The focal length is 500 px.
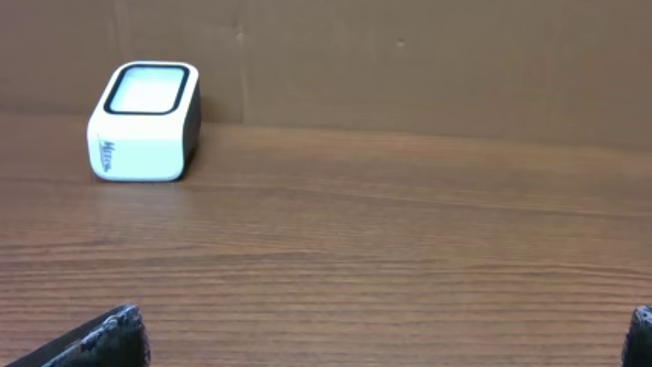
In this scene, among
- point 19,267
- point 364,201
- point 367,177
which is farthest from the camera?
point 367,177

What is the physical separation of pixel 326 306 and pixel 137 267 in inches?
6.01

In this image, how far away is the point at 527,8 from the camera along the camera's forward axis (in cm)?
53.9

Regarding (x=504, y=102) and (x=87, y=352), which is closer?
(x=87, y=352)

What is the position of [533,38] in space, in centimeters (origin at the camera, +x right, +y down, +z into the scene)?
(24.7, -17.2, 55.5)

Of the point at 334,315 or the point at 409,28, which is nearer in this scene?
the point at 334,315

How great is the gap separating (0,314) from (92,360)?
33.4 centimetres

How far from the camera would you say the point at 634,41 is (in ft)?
1.767

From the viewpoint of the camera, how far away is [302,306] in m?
0.362

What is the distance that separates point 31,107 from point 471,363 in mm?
646

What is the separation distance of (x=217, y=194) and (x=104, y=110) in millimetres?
140

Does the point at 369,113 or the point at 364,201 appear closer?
the point at 364,201

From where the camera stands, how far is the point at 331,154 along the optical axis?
57.6 centimetres

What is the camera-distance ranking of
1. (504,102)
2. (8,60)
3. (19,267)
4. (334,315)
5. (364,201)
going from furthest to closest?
(8,60) > (504,102) > (364,201) > (19,267) > (334,315)

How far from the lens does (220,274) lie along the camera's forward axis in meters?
0.394

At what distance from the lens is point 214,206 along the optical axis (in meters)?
0.481

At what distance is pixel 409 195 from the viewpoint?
1.625 feet

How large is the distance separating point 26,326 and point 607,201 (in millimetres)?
506

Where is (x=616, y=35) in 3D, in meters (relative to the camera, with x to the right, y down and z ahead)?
(0.343, -0.174, 0.539)

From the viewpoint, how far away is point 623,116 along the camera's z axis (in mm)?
583

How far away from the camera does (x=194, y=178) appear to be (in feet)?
1.723

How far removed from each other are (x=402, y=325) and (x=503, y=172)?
10.51 inches

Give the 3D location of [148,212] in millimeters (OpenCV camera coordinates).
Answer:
(-159, 25, 471)
